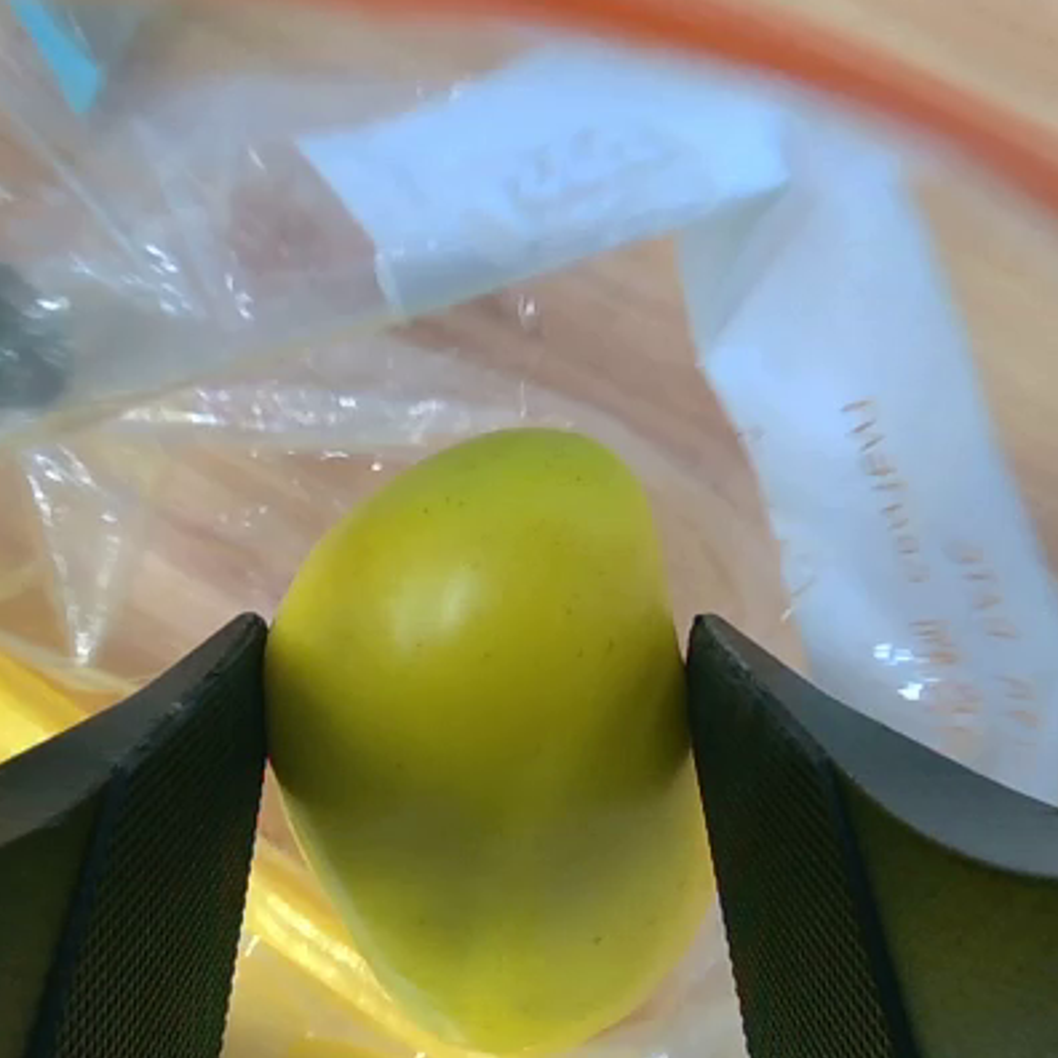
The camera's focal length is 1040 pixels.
If the red-orange zip strip were shoved sideways into the yellow fruit @ (490, 733), which side of the red-orange zip strip would take the hit, right or left, as the camera sees it?
1. right
2. left
Answer:
2
To bring the yellow fruit @ (490, 733) horizontally closer to the red-orange zip strip, is moving it leftward in the image the wrong way?
1. yes
2. no
Answer:
1
Pulled directly away from the camera, would the yellow fruit @ (490, 733) lead the way ahead of the red-orange zip strip?
1. no
2. yes
Answer:
1
If you swept your eyes down from the top edge of the picture, which of the red-orange zip strip or the yellow fruit @ (490, 733) would you come to first?
1. the red-orange zip strip
2. the yellow fruit
Answer:
1
